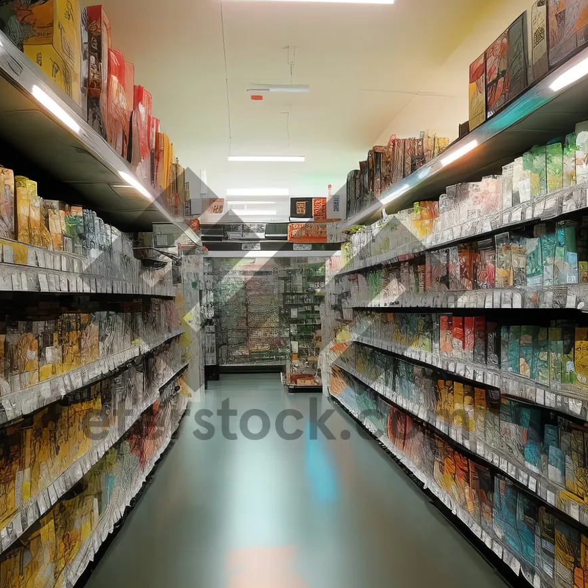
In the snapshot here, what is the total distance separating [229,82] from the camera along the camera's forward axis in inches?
236

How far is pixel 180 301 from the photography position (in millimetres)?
6431

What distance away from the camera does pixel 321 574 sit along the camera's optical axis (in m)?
2.73

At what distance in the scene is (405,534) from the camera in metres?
3.20

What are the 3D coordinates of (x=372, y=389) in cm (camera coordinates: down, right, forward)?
(101, 83, 539)

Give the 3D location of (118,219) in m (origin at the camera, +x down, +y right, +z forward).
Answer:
(-0.64, -1.52, 4.28)

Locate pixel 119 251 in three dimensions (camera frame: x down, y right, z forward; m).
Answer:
(-0.28, -1.15, 3.25)

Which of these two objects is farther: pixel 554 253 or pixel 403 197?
pixel 403 197

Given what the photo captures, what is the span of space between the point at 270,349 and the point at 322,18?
716 cm

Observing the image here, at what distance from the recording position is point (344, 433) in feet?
18.4

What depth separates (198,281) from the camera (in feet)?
27.9

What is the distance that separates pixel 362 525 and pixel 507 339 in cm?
159

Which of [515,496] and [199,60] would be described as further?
[199,60]

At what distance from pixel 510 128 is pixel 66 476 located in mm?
2583

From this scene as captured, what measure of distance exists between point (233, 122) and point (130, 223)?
359cm

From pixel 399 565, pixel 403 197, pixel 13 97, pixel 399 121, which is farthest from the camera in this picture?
pixel 399 121

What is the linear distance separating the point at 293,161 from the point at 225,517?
256 inches

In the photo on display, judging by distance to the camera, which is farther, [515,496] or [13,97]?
[515,496]

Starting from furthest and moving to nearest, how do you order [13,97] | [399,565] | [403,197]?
[403,197] → [399,565] → [13,97]

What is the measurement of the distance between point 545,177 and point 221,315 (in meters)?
8.69

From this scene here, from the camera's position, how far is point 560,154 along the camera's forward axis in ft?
7.23

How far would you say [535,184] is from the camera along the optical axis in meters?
2.36

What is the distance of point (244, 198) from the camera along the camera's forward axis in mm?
12833
